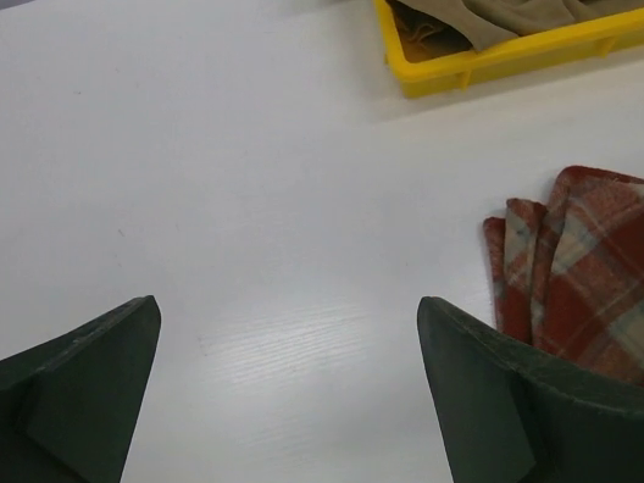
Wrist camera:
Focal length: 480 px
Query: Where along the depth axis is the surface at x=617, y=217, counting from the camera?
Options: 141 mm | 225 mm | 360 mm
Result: 360 mm
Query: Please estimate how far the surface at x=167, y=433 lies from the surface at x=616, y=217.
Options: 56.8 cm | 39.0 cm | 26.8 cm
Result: 39.0 cm
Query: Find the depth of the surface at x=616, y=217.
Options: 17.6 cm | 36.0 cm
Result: 36.0 cm
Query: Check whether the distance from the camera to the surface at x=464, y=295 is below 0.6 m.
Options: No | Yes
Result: Yes
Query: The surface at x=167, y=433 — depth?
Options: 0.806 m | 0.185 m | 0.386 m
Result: 0.386 m
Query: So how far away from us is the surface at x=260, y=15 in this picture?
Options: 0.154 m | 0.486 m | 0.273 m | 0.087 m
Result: 0.486 m
